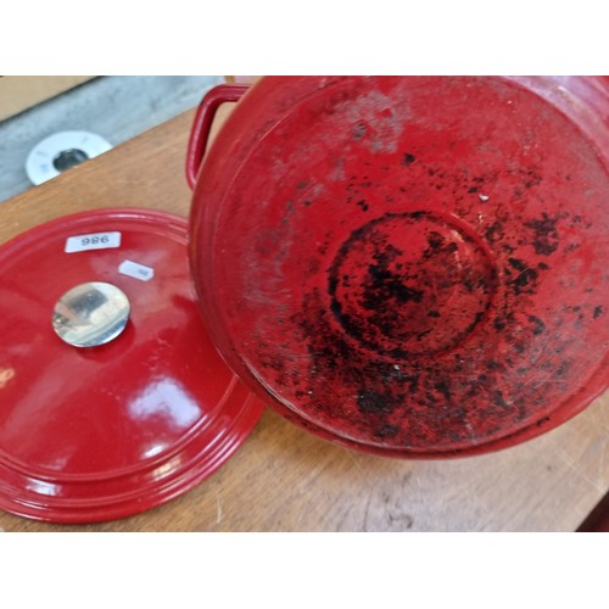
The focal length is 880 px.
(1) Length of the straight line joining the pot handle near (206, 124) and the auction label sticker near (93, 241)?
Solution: Approx. 16.6 centimeters.
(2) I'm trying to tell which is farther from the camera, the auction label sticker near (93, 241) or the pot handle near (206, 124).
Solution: The auction label sticker.
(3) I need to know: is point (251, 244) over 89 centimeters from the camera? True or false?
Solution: False.
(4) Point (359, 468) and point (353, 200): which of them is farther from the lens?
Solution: Point (359, 468).
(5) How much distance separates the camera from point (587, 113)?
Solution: Approx. 48.2 centimeters.
